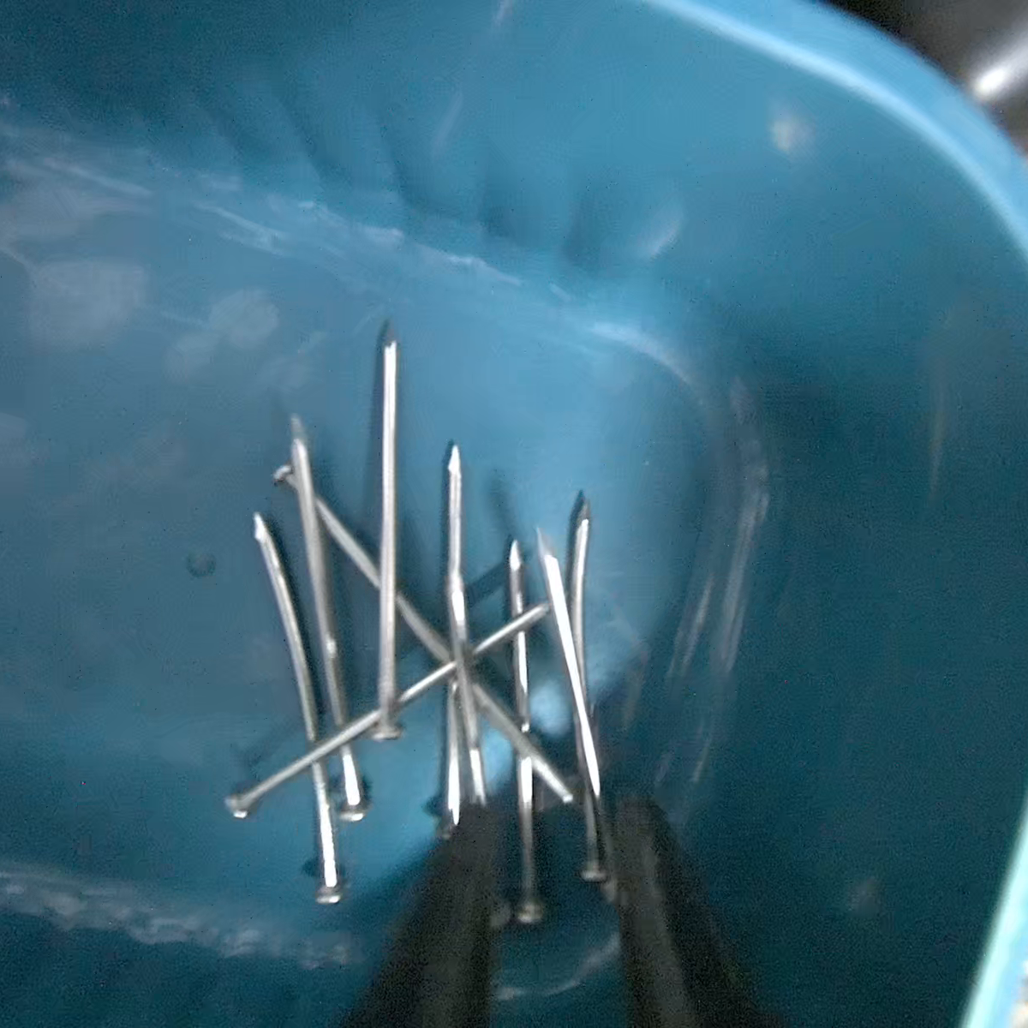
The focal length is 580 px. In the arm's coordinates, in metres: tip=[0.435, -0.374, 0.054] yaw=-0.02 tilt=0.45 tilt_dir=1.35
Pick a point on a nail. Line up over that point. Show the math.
Nail: pixel (329, 890)
Going straight down, the gripper lands at: (546, 751)
Error right in the image ≈ -0.044 m
Error up in the image ≈ -0.026 m
Image right, in the arm's axes = (cos(yaw), sin(yaw)) = (cos(-0.02), sin(-0.02)) = (1.000, -0.020)
Image up, in the arm's axes = (-sin(yaw), cos(yaw)) = (0.020, 1.000)
Move = error right * image right + error up * image up = -0.044 * (1.000, -0.020) + (-0.026) * (0.020, 1.000) = (-0.045, -0.025) m
Goal = tip + move = (0.435, -0.374) + (-0.045, -0.025) = (0.390, -0.399) m
Distance to move = sqrt((-0.045)^2 + (-0.025)^2) = 0.051 m
Lined up before the move (within 0.02 m)? 0.051 >= 0.02, so no
